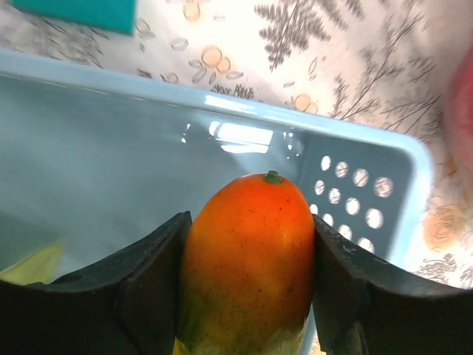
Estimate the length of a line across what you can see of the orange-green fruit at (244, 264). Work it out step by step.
Actual span: about 4.5 cm
Edges: (182, 260), (312, 269)
Span in the image = sqrt((312 - 182)^2 + (269 - 260)^2) = 130 px
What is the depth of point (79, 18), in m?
0.144
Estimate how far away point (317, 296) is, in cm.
11.6
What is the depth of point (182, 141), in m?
0.179
